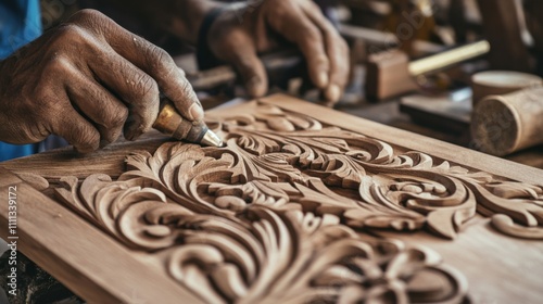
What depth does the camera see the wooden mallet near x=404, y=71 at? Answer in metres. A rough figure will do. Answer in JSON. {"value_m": 1.46}
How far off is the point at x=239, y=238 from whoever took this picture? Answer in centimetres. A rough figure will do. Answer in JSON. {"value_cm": 88}
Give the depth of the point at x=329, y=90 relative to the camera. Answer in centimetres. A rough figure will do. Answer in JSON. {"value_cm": 133}
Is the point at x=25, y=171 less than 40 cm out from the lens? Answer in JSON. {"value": false}
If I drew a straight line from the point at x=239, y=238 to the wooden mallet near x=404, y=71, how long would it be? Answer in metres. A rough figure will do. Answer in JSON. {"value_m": 0.66}
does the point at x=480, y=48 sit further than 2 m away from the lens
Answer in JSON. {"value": false}
